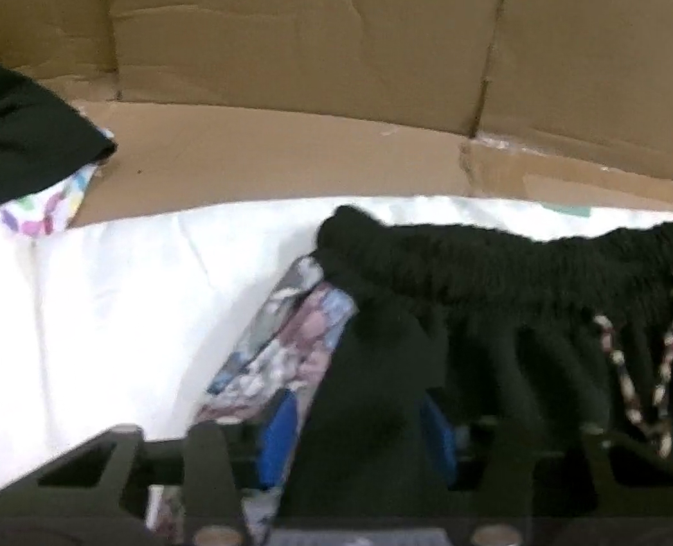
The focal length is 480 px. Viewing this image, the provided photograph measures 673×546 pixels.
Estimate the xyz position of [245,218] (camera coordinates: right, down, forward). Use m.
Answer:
(-0.050, -0.030, 0.255)

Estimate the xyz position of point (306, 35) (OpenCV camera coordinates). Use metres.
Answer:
(-0.024, -0.178, 0.322)

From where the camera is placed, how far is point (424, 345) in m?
0.20

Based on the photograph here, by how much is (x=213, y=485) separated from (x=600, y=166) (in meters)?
0.39

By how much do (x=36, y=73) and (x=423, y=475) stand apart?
17.97 inches

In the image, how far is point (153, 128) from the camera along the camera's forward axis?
13.83 inches

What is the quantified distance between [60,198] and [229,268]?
0.14 meters

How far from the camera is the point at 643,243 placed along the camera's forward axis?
0.704ft

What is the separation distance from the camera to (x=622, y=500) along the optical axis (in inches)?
2.33

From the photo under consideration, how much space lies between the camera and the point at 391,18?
0.30 metres

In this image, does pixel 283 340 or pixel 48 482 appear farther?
pixel 283 340

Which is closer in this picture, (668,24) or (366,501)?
(366,501)

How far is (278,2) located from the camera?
303 mm

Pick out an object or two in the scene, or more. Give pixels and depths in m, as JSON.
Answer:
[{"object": "black shorts", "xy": [588, 348], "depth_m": 0.191}]

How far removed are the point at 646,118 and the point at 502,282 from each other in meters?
0.24

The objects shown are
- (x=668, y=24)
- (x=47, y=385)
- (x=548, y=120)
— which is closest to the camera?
(x=47, y=385)

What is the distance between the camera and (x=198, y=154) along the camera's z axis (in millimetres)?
332

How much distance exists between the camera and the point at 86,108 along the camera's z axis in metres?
0.36
